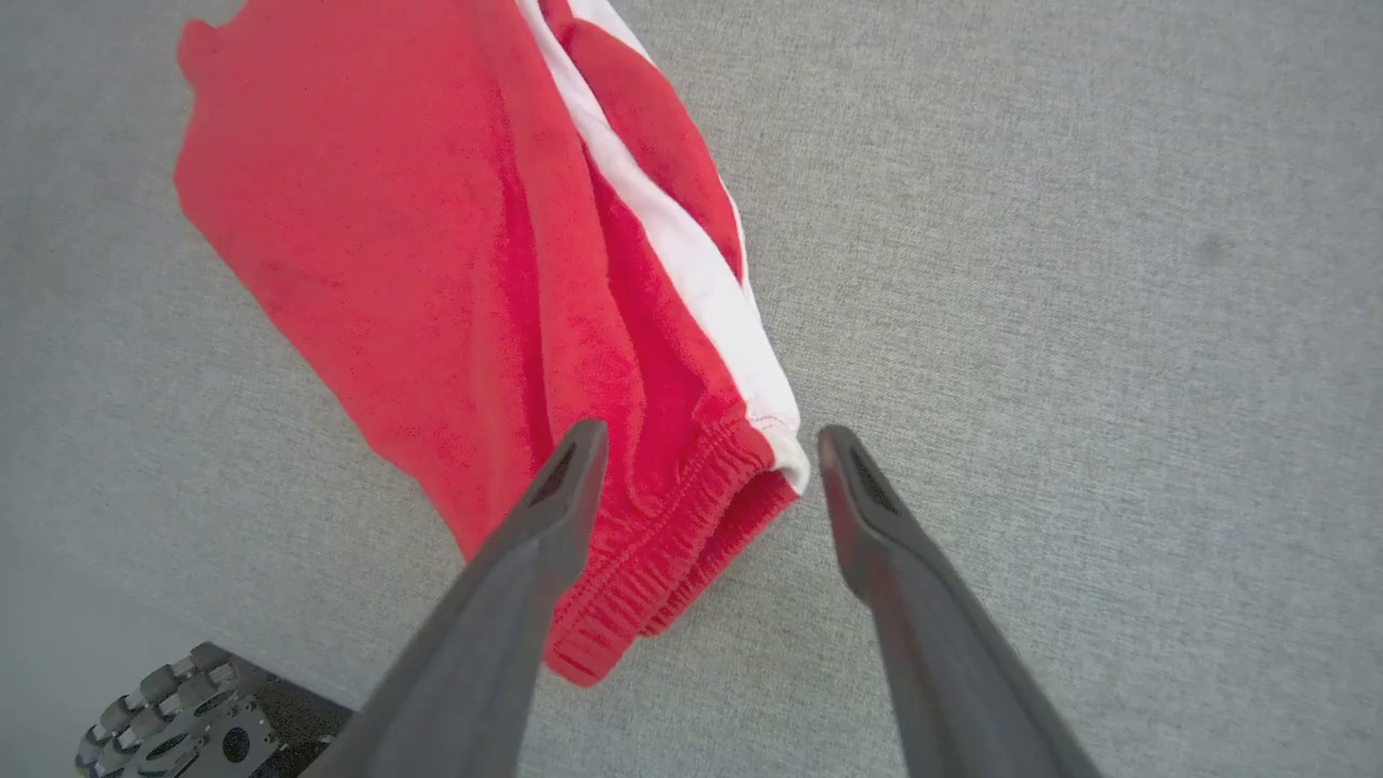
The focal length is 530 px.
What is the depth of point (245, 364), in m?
0.207
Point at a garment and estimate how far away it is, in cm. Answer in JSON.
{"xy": [458, 203], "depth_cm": 19.5}
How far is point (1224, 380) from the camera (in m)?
0.155
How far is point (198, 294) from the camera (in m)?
0.213
